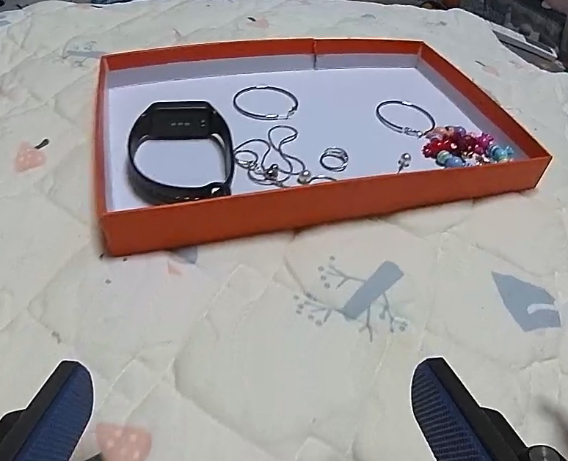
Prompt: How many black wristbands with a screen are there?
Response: Just one

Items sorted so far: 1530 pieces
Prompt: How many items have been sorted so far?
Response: So far, 1530 pieces have been sorted.

Prompt: Point (277, 344): more than 4 inches from the lens or not? Return a boolean.
Response: true

Prompt: Tell me how far it is between point (277, 344) and the orange tray at (322, 198). Give it in inches. Roughly is fine.
Response: 4

Prompt: how far between point (275, 154) and the quilted bed at (249, 316)
Give it in inches. Roughly is fine.
Response: 6

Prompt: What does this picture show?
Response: A shallow orange box lid holding a black wristband and assorted jewellery sits on a cream patterned quilt, with two dark gripper fingers in the foreground.

Prompt: How far away from the viewer does the orange tray at (322, 198) sit, in inches? Roughly is fine.
Response: 11

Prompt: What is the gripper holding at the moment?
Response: The gripper isn't holding anything.

